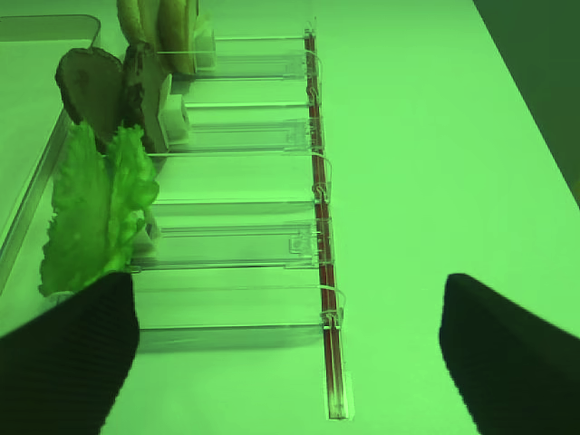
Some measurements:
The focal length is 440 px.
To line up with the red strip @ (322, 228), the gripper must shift right.
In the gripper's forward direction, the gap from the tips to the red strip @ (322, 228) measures 8.0 inches.
